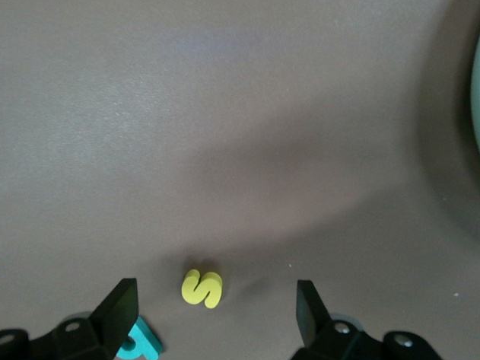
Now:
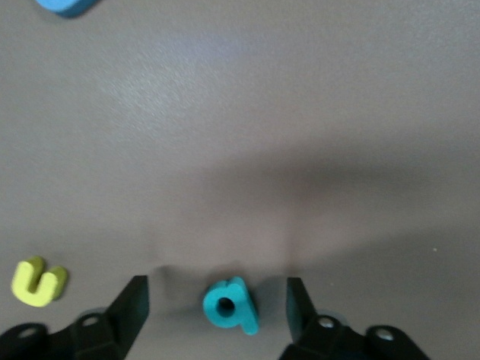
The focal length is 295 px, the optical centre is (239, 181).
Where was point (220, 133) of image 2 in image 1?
[92, 202]
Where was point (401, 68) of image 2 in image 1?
[225, 126]
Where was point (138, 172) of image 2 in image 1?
[33, 244]
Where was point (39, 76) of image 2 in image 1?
out of view
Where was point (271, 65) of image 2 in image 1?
[120, 141]
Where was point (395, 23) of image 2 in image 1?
[212, 91]
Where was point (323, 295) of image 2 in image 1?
[209, 317]
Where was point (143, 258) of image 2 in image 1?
[54, 313]
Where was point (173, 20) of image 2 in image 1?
[31, 118]
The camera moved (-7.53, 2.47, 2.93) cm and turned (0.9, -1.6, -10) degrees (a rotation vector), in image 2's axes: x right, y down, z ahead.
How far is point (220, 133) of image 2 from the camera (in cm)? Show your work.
Same point in image 1: (92, 202)
Lens distortion: small
With the camera's turn undone = (92, 202) rotated by (-0.9, 1.6, 10) degrees = (100, 182)
Parallax in x = 100 - 220 = -120 px
Pixels from centre = 100 - 239 = -139 px
Depth = (focal length * move right - pixels from centre * move ahead) / parallax = (295 * (-7.53) - (-139) * 2.93) / (-120) = (-2221.35 - (-407.27)) / (-120) = -1814.08 / (-120) = 15.1 cm
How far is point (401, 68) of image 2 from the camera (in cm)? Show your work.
Same point in image 1: (225, 126)
Lens distortion: small
With the camera's turn undone = (225, 126) rotated by (-0.9, 1.6, 10) degrees = (243, 130)
Parallax in x = 243 - 401 = -158 px
Pixels from centre = 243 - 239 = 4 px
Depth = (focal length * move right - pixels from centre * move ahead) / parallax = (295 * (-7.53) - 4 * 2.93) / (-158) = (-2221.35 - 11.72) / (-158) = -2233.07 / (-158) = 14.1 cm
